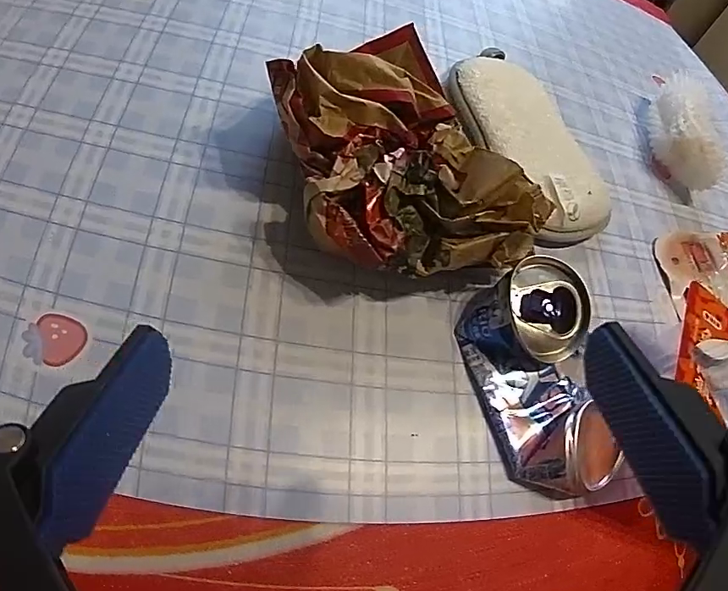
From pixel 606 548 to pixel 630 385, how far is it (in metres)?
0.203

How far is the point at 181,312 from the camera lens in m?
0.224

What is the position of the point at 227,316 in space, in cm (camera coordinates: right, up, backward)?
(-6.1, -1.1, -23.1)

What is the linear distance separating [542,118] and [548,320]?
0.535 ft

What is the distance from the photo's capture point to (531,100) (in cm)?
34.3

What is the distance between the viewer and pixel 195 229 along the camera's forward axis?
0.798 feet

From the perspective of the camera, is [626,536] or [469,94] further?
[469,94]

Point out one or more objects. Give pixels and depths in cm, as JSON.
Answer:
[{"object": "checked table cover", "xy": [40, 66], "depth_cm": 24.6}, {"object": "crushed can", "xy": [536, 372], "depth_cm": 25.8}]

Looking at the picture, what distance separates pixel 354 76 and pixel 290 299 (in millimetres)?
116

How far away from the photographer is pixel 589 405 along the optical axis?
24.2 centimetres

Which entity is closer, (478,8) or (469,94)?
(469,94)

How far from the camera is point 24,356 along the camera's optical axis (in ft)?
0.623

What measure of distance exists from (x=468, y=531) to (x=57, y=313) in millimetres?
206

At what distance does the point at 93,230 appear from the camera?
0.734ft

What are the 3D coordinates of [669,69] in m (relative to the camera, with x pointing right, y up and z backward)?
(0.376, 0.259, -0.513)

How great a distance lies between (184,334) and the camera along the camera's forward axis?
0.221 metres

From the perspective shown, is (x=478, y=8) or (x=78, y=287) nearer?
(x=78, y=287)

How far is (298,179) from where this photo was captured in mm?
275
